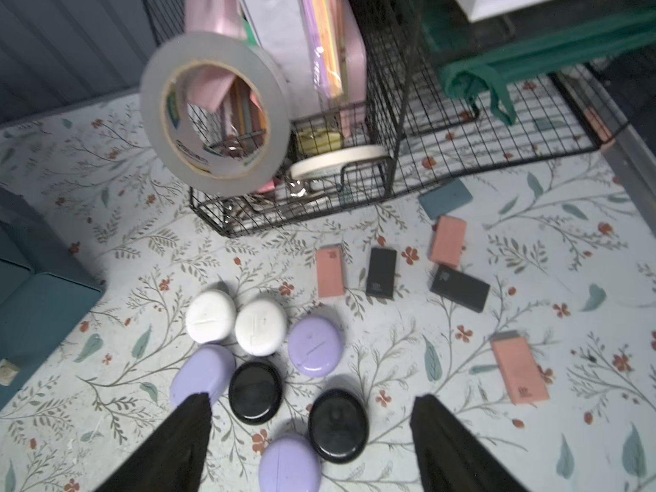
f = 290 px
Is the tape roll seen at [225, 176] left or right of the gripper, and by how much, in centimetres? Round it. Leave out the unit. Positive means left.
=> +8
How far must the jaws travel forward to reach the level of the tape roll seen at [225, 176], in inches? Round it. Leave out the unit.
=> 7
